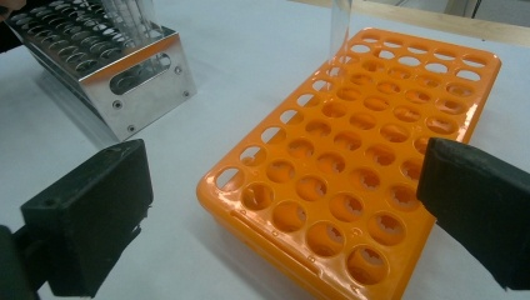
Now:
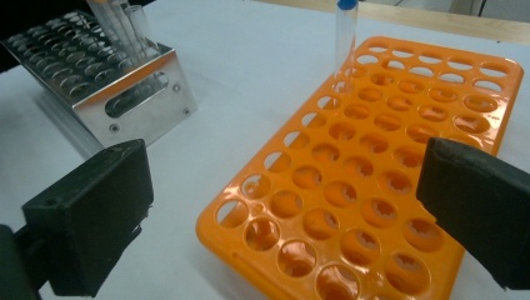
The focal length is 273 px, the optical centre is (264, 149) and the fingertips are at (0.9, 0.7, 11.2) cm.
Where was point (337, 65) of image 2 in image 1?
[332, 51]
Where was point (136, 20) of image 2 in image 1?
[142, 3]
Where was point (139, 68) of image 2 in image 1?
[143, 48]
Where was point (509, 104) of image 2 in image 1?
[486, 91]
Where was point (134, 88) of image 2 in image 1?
[137, 68]
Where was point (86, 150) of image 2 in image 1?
[88, 128]
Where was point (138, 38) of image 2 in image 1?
[142, 20]
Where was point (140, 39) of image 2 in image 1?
[144, 21]
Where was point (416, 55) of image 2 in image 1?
[405, 46]
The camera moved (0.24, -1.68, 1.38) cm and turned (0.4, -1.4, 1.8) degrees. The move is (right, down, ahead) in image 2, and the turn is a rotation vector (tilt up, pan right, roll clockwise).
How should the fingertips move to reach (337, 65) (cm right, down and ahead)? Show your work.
Match in image 1: (332, 51)
Lens distortion: small
Without the rotation = (332, 51) rotated by (-0.4, 1.4, -1.8) degrees = (336, 50)
Shift in y = 50 − 65 = -15 px
Pixels from centre = 50 − 149 = -99 px
Depth = (focal length × move down − pixels from centre × move ahead) / shift = (273 × (-1.68) − (-99) × 1.38) / (-15) = (-458.64 − (-136.62)) / (-15) = -322.02 / (-15) = 21.5 cm
Right of the camera = (x − centre x) × depth / focal length = (337 − 264) × 21.5 / 273 = 5.7 cm
Down from the camera = (y − centre y) × depth / focal length = (65 − 149) × 21.5 / 273 = -6.6 cm
From the fingertips = (right, down, depth) − fingertips = (5.7, -6.6, 21.5) − (0.9, 0.7, 11.2) = (4.8, -7.3, 10.3) cm
Between the fingers? no
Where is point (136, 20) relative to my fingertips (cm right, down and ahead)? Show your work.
Match in image 1: (142, 3)
Lens distortion: small
Without the rotation = (142, 3) rotated by (-0.4, 1.4, -1.8) degrees = (146, 11)
Shift in x = 146 − 136 = 10 px
Pixels from centre = 146 − 264 = -118 px
Depth = (focal length × move right − pixels from centre × move ahead) / shift = (273 × 0.24 − (-118) × 1.38) / 10 = (65.52 − (-162.84)) / 10 = 228.36 / 10 = 22.8 cm
Right of the camera ≈ -10.8 cm
Down from the camera ≈ -10.9 cm
From the fingertips = (right, down, depth) − fingertips = (-10.8, -10.9, 22.8) − (0.9, 0.7, 11.2) = (-11.7, -11.6, 11.6) cm
Between the fingers? no
